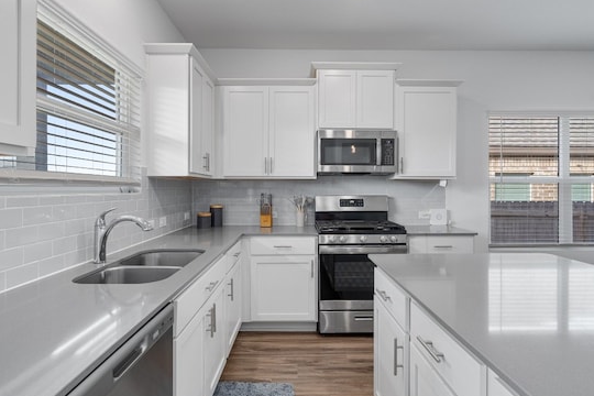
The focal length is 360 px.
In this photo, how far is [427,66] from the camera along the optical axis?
147 inches

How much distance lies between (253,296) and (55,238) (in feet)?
5.97

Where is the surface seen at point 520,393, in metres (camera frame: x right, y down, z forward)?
(0.42, 0.37, 0.68)

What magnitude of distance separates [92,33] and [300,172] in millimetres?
1979

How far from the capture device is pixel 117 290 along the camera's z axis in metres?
1.35

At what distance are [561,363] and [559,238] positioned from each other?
3820 mm

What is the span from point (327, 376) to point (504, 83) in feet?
11.1

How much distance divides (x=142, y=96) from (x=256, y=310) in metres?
1.95

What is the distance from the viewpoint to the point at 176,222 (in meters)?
3.23

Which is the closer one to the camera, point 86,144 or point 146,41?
point 86,144

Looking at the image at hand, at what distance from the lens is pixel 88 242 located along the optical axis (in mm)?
1853

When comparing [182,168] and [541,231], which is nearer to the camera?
[182,168]

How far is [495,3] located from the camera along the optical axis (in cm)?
279

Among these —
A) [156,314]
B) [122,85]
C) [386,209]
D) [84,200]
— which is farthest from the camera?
[386,209]

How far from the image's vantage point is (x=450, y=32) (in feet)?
10.9

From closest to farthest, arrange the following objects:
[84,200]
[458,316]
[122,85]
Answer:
[458,316]
[84,200]
[122,85]

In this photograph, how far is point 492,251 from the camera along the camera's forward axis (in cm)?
380

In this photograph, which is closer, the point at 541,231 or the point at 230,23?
the point at 230,23

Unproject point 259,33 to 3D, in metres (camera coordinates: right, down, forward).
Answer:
(-0.35, -1.53, 3.32)

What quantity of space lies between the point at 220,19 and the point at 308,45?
94cm

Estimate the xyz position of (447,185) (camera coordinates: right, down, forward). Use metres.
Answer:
(1.57, -0.13, 3.77)

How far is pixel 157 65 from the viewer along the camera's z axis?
259 centimetres

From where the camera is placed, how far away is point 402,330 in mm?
1487
